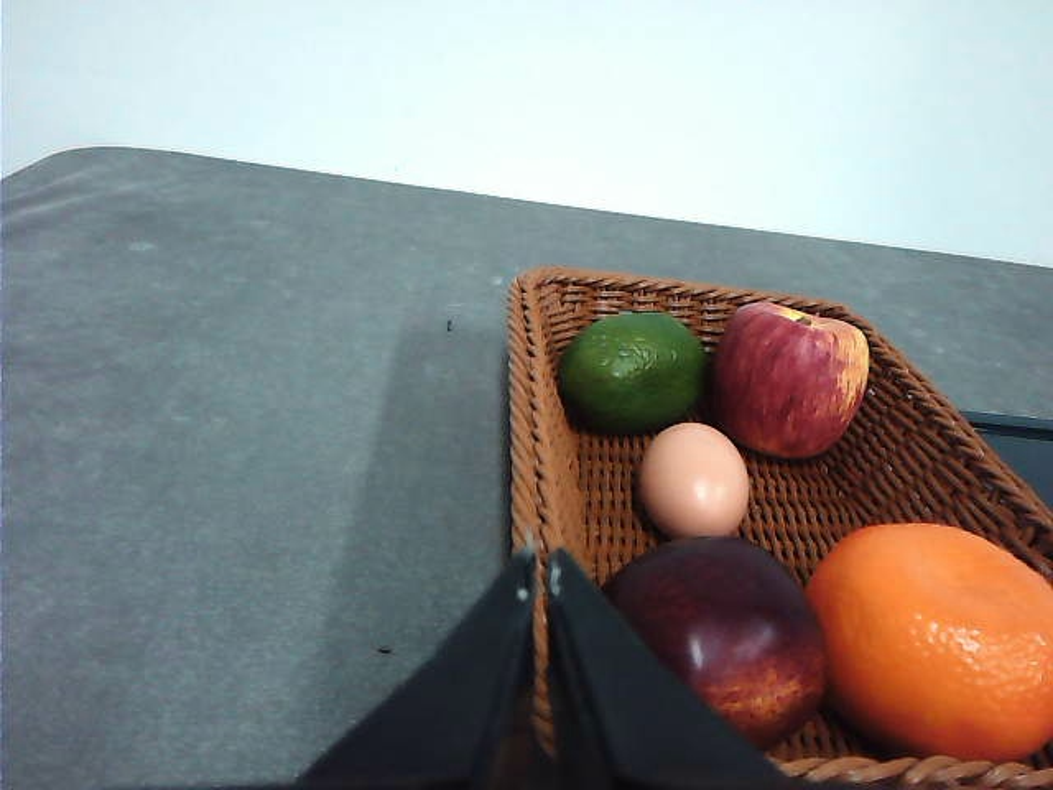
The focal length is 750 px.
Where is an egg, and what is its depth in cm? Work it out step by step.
Position in the image: (693, 479)
Edges: (637, 480), (749, 480)
Span in pixels = 749 - 637 = 112 px
Physical span ≈ 4.4 cm
Depth = focal length * physical span / span in pixels = 750 * 4.4 / 112 = 29.5 cm
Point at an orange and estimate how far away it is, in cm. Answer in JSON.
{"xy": [932, 639], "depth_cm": 20.8}
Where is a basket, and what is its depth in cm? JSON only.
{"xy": [543, 410], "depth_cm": 27.9}
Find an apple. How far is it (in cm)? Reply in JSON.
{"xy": [790, 379], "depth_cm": 33.6}
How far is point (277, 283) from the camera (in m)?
0.487
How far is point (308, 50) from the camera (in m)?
0.642
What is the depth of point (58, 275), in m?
0.450
